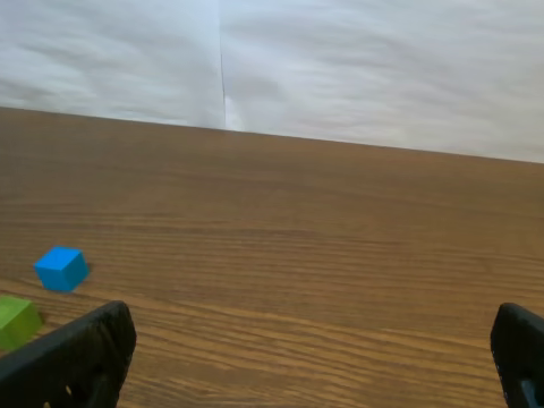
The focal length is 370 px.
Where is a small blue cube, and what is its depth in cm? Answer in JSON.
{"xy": [60, 268], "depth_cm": 31.3}
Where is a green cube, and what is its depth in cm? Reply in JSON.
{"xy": [8, 322], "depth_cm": 26.0}
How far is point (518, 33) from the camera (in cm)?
50.7
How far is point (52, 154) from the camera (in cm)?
53.9
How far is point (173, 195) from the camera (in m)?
0.464
